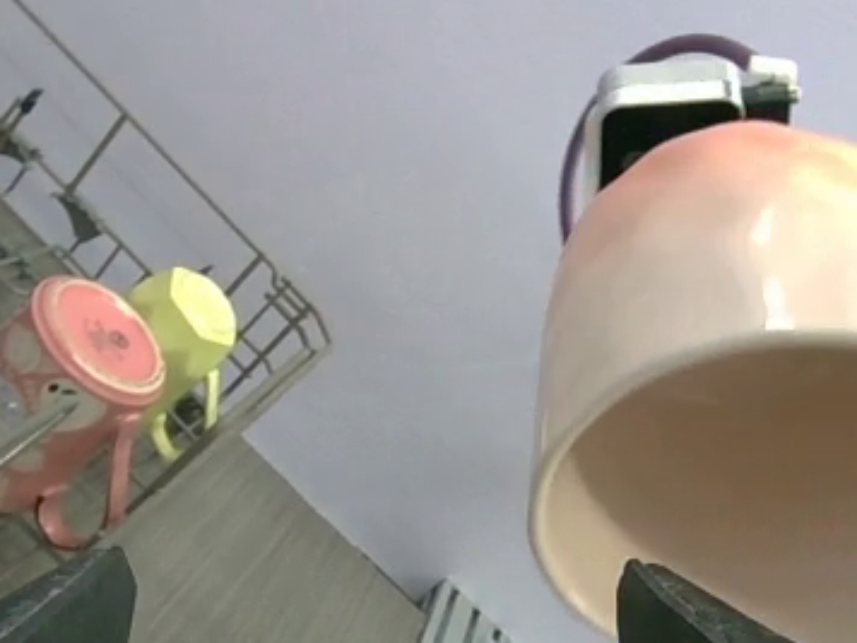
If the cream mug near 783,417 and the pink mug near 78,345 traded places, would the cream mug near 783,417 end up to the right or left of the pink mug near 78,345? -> Left.
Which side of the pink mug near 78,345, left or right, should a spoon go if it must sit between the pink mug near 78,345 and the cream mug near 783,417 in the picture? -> Right.
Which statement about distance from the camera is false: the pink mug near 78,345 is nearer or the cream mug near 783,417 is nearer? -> The pink mug is nearer.
